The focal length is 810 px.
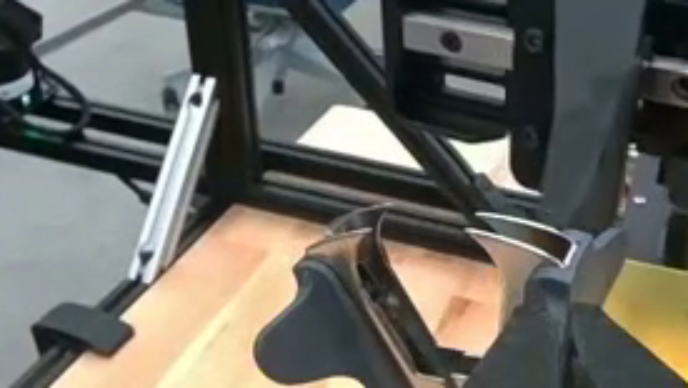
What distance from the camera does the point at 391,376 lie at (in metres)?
0.172

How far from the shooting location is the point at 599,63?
0.160 meters

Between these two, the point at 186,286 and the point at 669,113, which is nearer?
the point at 669,113

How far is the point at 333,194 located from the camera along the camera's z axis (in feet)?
2.118

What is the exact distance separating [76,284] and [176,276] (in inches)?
53.49

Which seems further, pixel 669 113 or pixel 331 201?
pixel 331 201

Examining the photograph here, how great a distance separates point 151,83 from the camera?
2.687 metres

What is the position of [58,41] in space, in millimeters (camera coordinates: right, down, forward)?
(-946, -516, 2943)

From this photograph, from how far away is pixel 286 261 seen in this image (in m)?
0.597

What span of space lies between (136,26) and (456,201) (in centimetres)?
270.2

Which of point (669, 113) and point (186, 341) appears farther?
point (186, 341)

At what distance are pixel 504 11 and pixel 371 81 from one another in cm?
35.9

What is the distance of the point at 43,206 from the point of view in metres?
2.125

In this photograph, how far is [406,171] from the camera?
2.133 feet

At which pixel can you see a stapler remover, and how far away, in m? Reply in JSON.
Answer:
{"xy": [356, 321], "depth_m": 0.173}

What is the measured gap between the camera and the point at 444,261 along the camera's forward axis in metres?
0.589

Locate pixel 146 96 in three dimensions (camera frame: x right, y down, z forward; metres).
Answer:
(-0.590, -0.298, 2.623)

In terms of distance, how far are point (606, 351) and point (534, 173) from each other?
10.4cm
